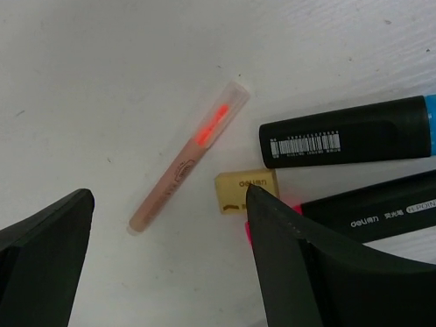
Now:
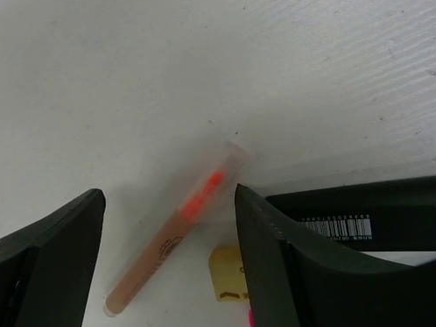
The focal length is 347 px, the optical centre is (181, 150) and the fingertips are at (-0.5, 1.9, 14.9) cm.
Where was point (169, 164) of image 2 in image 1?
[185, 102]
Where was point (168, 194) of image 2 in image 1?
[184, 127]
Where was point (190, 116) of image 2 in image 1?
[203, 62]
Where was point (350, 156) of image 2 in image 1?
[327, 90]
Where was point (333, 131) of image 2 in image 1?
[313, 71]
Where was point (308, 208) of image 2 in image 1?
[293, 129]
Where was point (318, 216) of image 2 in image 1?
[299, 135]
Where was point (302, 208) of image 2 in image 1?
[288, 130]
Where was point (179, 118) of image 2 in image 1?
[194, 65]
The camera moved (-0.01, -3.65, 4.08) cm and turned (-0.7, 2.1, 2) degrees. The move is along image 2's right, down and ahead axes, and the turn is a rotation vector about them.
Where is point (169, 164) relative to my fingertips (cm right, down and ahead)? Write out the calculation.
In image 1: (185, 102)
Lens distortion: small
Corrected for the turn = (185, 102) rotated by (0.7, -2.1, -2) degrees = (171, 98)
Shift in y = 98 - 164 = -66 px
Pixels from centre = 98 - 150 = -52 px
Depth = (focal length * move down - pixels from centre * move ahead) / shift = (347 * (-3.65) - (-52) * 4.08) / (-66) = (-1266.55 - (-212.16)) / (-66) = -1054.39 / (-66) = 16.0 cm
Right of the camera = (x - centre x) * depth / focal length = (169 - 181) * 16.0 / 347 = -0.6 cm
Down from the camera = (y - centre y) * depth / focal length = (164 - 150) * 16.0 / 347 = 0.6 cm
Offset = (right, down, depth) - fingertips = (-0.6, 0.6, 16.0) - (-0.5, 1.9, 14.9) = (-0.1, -1.3, 1.1) cm
Between the fingers? no
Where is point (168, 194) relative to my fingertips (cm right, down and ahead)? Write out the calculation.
In image 1: (184, 127)
Lens distortion: small
Corrected for the turn = (184, 127) rotated by (0.7, -2.1, -2) degrees = (170, 123)
Shift in y = 123 - 194 = -71 px
Pixels from centre = 123 - 150 = -27 px
Depth = (focal length * move down - pixels from centre * move ahead) / shift = (347 * (-3.65) - (-27) * 4.08) / (-71) = (-1266.55 - (-110.16)) / (-71) = -1156.39 / (-71) = 16.3 cm
Right of the camera = (x - centre x) * depth / focal length = (168 - 181) * 16.3 / 347 = -0.6 cm
Down from the camera = (y - centre y) * depth / focal length = (194 - 150) * 16.3 / 347 = 2.1 cm
Offset = (right, down, depth) - fingertips = (-0.6, 2.1, 16.3) - (-0.5, 1.9, 14.9) = (-0.1, 0.2, 1.4) cm
Between the fingers? maybe
